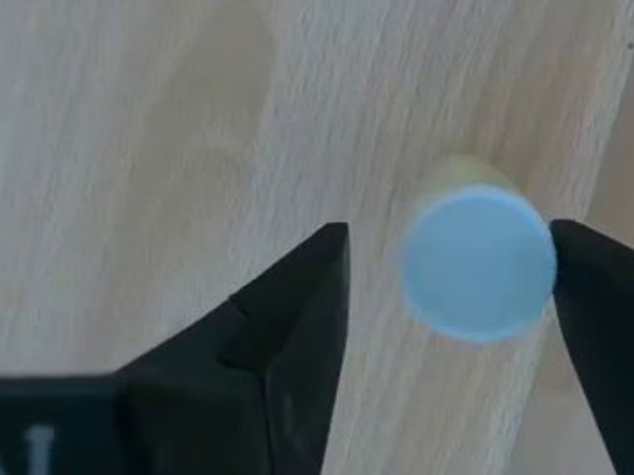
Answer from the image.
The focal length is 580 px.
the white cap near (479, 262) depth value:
9.8cm
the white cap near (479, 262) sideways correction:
0.3cm to the right
